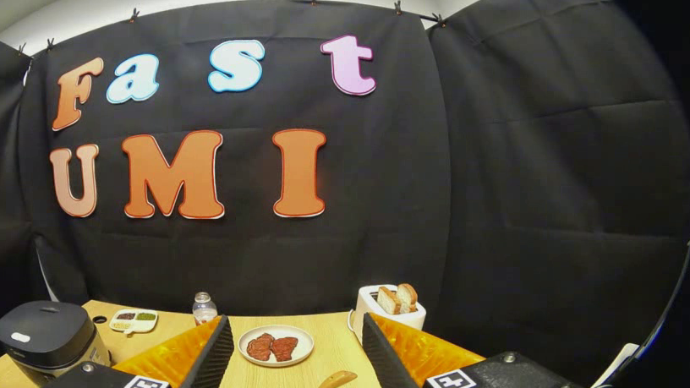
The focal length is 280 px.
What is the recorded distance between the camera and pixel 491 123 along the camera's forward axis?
2.559 feet

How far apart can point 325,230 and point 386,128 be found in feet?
1.464

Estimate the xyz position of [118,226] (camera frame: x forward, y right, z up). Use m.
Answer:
(0.682, -0.777, -0.130)

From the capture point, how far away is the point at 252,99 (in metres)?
0.782

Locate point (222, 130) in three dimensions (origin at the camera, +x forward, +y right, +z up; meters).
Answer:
(0.764, -0.379, 0.233)

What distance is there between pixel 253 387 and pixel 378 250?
636mm

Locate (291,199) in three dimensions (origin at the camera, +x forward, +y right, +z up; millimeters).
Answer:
(833, -168, -18)

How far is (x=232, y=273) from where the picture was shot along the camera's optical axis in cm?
79.7

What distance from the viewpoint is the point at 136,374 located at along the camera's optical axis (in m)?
0.056

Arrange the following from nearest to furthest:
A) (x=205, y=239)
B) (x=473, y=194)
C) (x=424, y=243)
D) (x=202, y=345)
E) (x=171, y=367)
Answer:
(x=171, y=367) → (x=202, y=345) → (x=205, y=239) → (x=473, y=194) → (x=424, y=243)

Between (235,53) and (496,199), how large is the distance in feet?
3.372

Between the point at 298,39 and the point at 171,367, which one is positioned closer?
the point at 171,367

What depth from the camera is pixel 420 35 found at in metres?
0.920

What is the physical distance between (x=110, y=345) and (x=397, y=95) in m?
1.303

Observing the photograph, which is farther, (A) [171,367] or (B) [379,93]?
(B) [379,93]

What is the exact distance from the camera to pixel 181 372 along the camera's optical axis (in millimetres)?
70

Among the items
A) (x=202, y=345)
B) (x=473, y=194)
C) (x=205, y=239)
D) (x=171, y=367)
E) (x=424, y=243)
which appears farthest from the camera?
(x=424, y=243)

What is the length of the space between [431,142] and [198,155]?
0.807 m

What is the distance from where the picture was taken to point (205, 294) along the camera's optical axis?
56.3cm

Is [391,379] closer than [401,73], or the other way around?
[391,379]

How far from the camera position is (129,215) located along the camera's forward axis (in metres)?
0.691

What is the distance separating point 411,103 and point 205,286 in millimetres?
1035

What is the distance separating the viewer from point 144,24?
2.117ft
